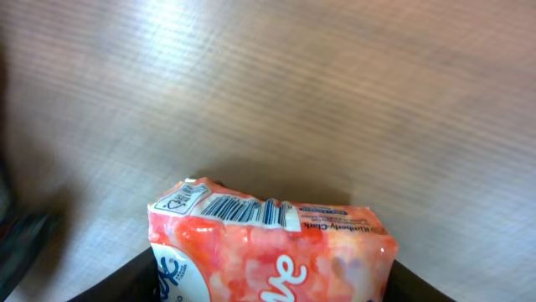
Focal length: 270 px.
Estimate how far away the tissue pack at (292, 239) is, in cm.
7.3
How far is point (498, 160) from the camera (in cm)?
8.9
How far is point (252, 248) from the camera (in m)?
0.068
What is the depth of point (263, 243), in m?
0.068
